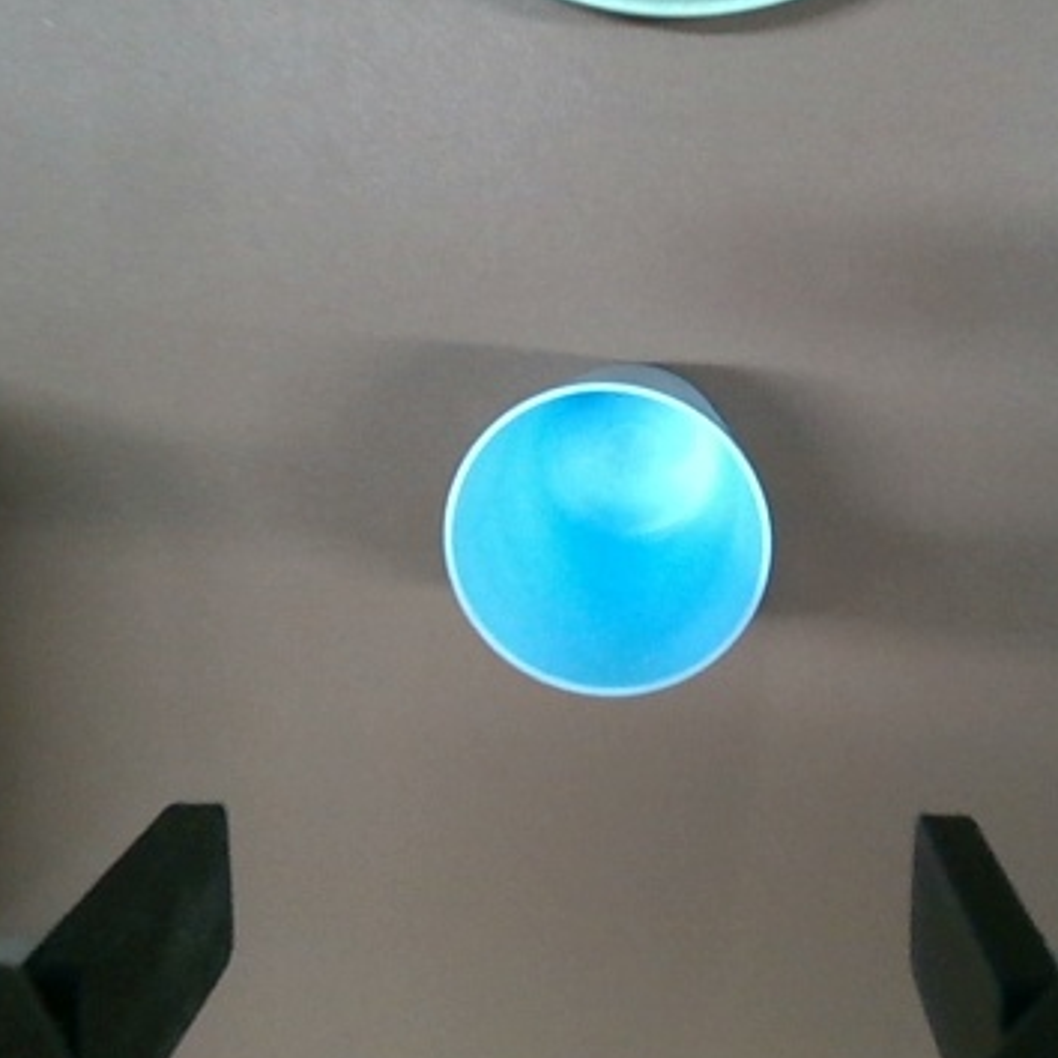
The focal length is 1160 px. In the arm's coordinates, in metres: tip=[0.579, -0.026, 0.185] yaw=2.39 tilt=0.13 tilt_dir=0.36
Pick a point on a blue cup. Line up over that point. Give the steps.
Blue cup: at (608, 515)
Spot straight below the gripper: (648, 511)
Gap right in the picture ≈ -0.013 m
Gap up in the picture ≈ -0.001 m
Picture right, in the arm's axes = (cos(yaw), sin(yaw)) = (cos(2.39), sin(2.39)) = (-0.731, 0.683)
Picture up, in the arm's axes = (-sin(yaw), cos(yaw)) = (-0.683, -0.731)
Move = gap right × picture right + gap up × picture up = -0.013 × (-0.731, 0.683) + (-0.001) × (-0.683, -0.731) = (0.010, -0.008) m
New position = tip + move = (0.579, -0.026) + (0.010, -0.008) = (0.589, -0.034) m
Distance to move = √(0.010² + (-0.008)²) = 0.013 m
Lined up already (within 0.02 m)? 0.013 < 0.02, so yes
